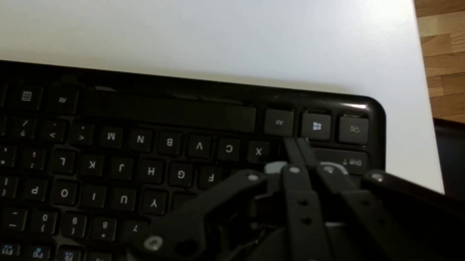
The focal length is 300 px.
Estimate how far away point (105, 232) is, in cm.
18.3
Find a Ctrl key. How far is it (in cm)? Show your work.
Location: (353, 129)
Edges: (338, 129), (368, 131)
Apparent size = √((368 - 338)² + (131 - 129)²) = 30 px
True size ≈ 1.9 cm
Depth = focal length × true size / apparent size = 300 × 1.9 / 30 = 19.0 cm
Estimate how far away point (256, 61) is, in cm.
20.9
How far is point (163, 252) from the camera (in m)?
0.083
